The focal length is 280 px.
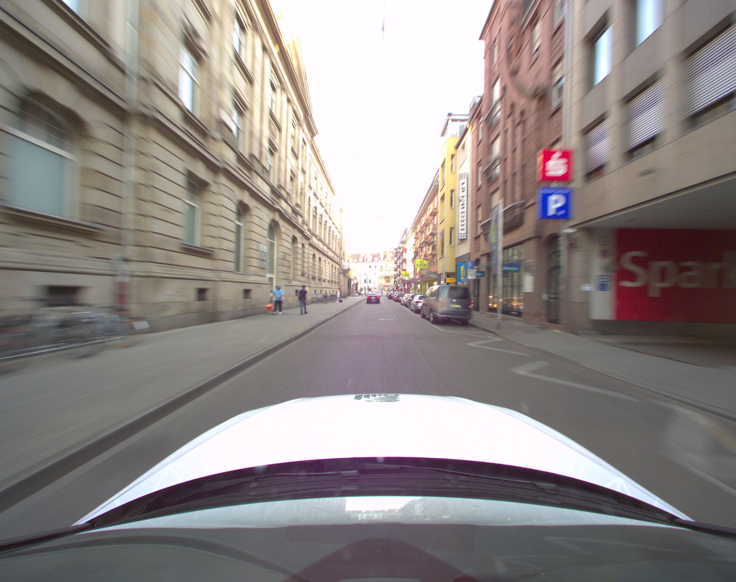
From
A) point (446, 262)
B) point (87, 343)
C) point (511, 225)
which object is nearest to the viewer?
point (87, 343)

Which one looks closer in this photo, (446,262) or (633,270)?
(633,270)

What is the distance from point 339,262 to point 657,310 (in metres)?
48.0

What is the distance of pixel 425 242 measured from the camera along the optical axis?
145 feet

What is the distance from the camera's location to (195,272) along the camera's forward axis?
412 inches

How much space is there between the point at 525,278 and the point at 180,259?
14947 millimetres

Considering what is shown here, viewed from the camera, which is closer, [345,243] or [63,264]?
[63,264]

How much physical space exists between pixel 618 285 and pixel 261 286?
16324mm

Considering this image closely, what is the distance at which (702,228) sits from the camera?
10375 millimetres

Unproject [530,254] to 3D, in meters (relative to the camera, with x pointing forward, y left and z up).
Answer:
(13.35, -7.62, 1.67)

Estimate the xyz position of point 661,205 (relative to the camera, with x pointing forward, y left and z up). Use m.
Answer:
(7.80, -8.16, 2.36)

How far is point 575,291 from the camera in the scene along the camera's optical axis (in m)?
10.8

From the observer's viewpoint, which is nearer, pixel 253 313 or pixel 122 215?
pixel 122 215

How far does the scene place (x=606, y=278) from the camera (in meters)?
10.4

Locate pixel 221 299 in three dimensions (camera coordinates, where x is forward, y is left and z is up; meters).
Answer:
(11.53, 6.33, -0.43)

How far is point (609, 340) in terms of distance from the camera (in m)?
9.34

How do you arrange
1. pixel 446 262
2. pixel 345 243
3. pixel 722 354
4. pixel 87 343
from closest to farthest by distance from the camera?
1. pixel 87 343
2. pixel 722 354
3. pixel 446 262
4. pixel 345 243

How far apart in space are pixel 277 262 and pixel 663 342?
19.6m

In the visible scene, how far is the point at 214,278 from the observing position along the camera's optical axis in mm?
11502

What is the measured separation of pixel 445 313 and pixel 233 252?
10.4 meters

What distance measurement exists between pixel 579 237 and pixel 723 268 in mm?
5365

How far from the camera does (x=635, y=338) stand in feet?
31.8

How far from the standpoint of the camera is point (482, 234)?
64.0 feet
